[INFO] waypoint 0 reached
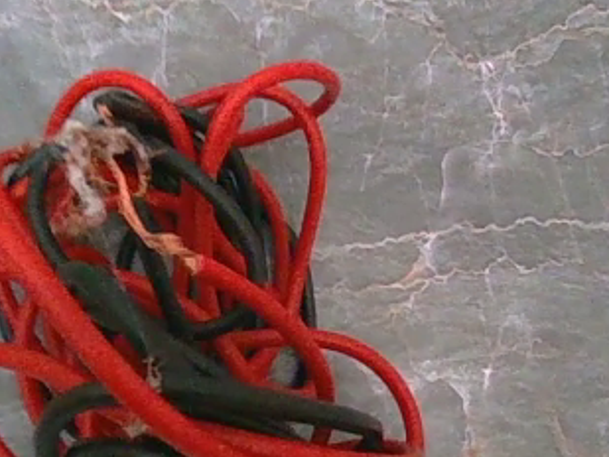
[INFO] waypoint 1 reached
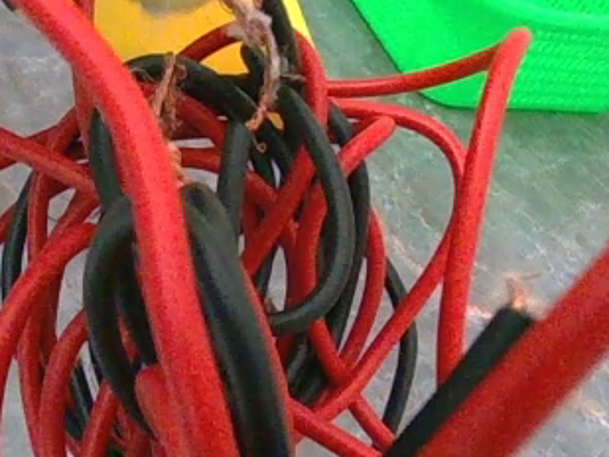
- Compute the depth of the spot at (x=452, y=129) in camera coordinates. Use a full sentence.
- The camera is separated from the spot at (x=452, y=129) by 51.6 centimeters.
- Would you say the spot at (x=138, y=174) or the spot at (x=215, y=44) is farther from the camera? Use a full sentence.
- Of the spot at (x=138, y=174) and the spot at (x=215, y=44), the more distant from the viewpoint is the spot at (x=215, y=44).
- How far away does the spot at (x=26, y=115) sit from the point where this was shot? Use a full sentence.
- The estimated depth of the spot at (x=26, y=115) from the camera is 38.2 centimeters.
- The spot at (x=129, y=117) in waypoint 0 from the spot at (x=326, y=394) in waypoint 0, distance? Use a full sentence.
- Measured point to point, the spot at (x=129, y=117) in waypoint 0 and the spot at (x=326, y=394) in waypoint 0 are 6.1 centimeters apart.
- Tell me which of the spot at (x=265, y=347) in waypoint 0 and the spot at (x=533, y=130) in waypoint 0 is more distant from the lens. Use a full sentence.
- Of the spot at (x=265, y=347) in waypoint 0 and the spot at (x=533, y=130) in waypoint 0, the one sitting further away is the spot at (x=533, y=130) in waypoint 0.
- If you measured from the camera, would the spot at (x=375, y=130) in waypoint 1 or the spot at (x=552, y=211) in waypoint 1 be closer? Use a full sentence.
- Between the spot at (x=552, y=211) in waypoint 1 and the spot at (x=375, y=130) in waypoint 1, the nearer to the camera turns out to be the spot at (x=375, y=130) in waypoint 1.
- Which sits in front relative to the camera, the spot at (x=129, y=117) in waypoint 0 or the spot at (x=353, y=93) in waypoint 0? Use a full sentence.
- Comparing how far the spot at (x=129, y=117) in waypoint 0 and the spot at (x=353, y=93) in waypoint 0 are from the camera, the nearer is the spot at (x=129, y=117) in waypoint 0.
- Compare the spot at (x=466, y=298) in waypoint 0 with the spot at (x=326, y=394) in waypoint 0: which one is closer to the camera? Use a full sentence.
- From the camera's viewpoint, the closer of the spot at (x=466, y=298) in waypoint 0 and the spot at (x=326, y=394) in waypoint 0 is the spot at (x=326, y=394) in waypoint 0.
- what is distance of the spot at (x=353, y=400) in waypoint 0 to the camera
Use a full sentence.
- The spot at (x=353, y=400) in waypoint 0 has a depth from the camera of 16.7 centimeters.
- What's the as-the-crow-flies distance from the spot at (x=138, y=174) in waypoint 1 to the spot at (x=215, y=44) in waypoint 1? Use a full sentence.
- The segment joining the spot at (x=138, y=174) in waypoint 1 and the spot at (x=215, y=44) in waypoint 1 has a length of 8.5 centimeters.
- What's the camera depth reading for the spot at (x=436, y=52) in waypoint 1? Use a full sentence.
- The camera sees the spot at (x=436, y=52) in waypoint 1 at a depth of 49.1 centimeters.
